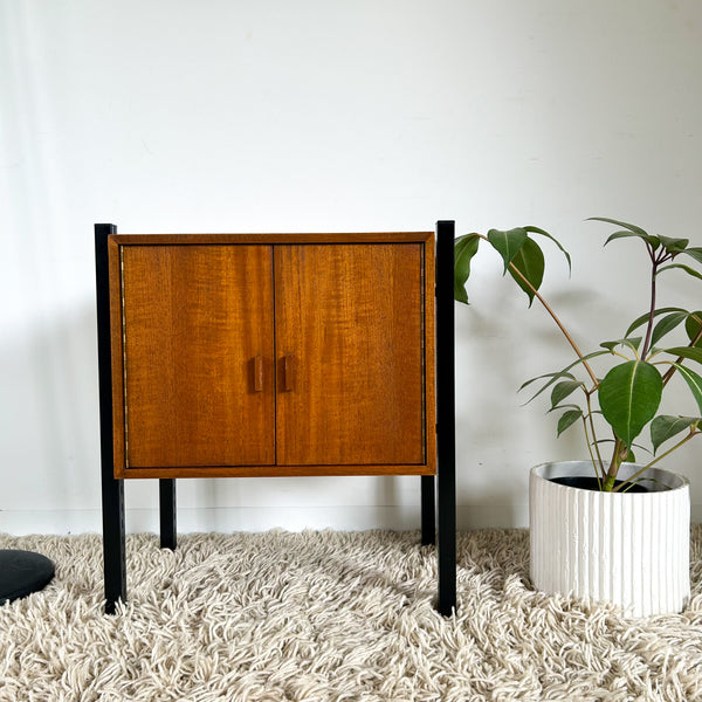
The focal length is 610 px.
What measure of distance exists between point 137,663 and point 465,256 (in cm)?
94

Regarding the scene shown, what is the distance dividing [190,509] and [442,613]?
775 millimetres

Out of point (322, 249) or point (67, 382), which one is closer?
point (322, 249)

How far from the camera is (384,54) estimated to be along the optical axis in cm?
153

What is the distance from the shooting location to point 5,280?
61.6 inches

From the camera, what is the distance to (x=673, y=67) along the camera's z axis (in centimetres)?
154

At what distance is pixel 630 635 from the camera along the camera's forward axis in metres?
1.01

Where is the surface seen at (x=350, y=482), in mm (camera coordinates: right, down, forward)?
(-2, 352, 1621)

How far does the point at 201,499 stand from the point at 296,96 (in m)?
1.07

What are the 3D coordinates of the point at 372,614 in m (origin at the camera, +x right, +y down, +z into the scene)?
(0.04, 0.48, 1.11)

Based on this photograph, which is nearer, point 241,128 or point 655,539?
point 655,539

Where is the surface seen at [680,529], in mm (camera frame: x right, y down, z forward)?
(610, 331, 1123)

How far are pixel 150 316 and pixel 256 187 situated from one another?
595 mm

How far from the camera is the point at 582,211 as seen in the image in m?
1.57

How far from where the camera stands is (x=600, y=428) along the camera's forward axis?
1.62m

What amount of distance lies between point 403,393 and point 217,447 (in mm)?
354

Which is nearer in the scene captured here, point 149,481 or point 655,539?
point 655,539

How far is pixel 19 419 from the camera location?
5.23 feet

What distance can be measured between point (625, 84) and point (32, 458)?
182 centimetres

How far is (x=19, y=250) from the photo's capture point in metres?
1.56

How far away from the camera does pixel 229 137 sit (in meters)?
1.54
